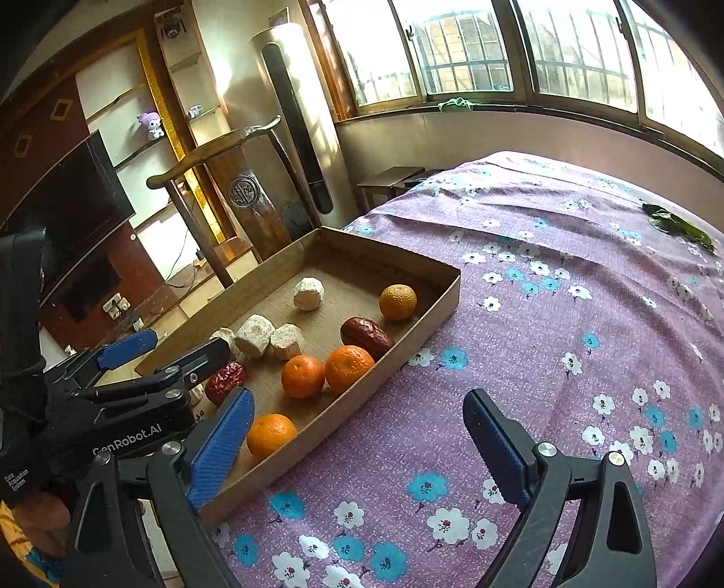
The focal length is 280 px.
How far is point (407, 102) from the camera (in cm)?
136.8
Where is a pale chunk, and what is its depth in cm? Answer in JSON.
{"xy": [254, 334], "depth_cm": 23.0}
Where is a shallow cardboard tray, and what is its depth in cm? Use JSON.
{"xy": [353, 266], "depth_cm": 32.1}
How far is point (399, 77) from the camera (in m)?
1.353
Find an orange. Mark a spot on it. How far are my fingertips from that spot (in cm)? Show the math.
Where the fingertips would meet: at (360, 388), depth ~ 12.9 cm
Orange: at (302, 374), depth ~ 19.5 cm
Ahead = object depth - fingertip depth = 19.5 - 12.9 = 6.6 cm
Right of the fingertips ~ -4.1 cm
Down from the fingertips ~ 0.9 cm
Straight-line distance = sqrt(ahead**2 + right**2 + down**2) = sqrt(6.6**2 + (-4.1)**2 + 0.9**2) = 7.8 cm
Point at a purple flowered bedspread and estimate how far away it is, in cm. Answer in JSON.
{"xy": [587, 323], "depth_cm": 18.9}
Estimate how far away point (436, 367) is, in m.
0.208
